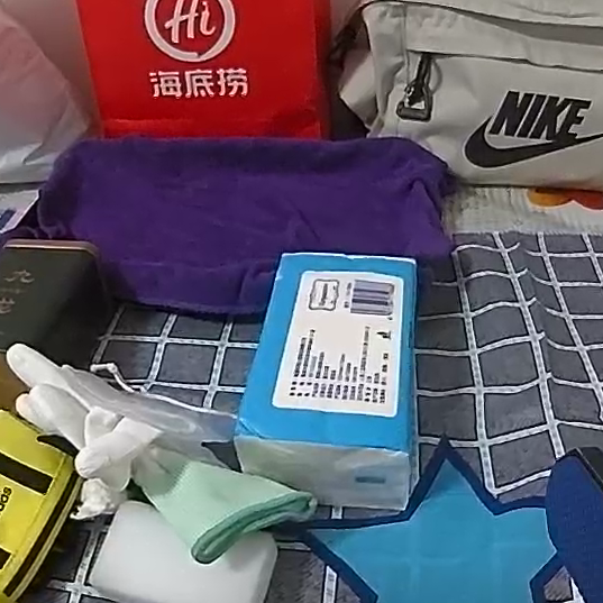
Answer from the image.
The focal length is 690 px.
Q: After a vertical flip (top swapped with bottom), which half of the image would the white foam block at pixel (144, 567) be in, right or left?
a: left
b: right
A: a
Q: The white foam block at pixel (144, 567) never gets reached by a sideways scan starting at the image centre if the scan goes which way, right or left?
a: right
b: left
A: a
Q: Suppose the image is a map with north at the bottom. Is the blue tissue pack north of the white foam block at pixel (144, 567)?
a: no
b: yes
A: a
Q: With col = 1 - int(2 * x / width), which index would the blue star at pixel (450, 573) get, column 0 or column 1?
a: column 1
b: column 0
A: b
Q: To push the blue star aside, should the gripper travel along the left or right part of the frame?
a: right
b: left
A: a
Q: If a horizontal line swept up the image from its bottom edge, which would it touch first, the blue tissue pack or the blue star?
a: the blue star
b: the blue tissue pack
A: a
